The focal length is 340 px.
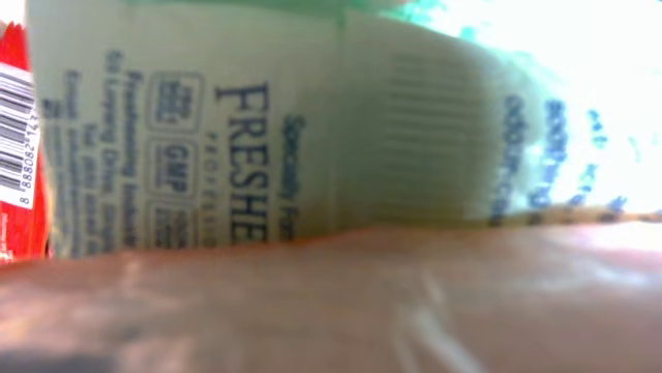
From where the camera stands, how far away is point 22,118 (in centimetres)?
7.9

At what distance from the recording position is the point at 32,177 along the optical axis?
8.2 centimetres

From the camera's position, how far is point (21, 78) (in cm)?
7.8
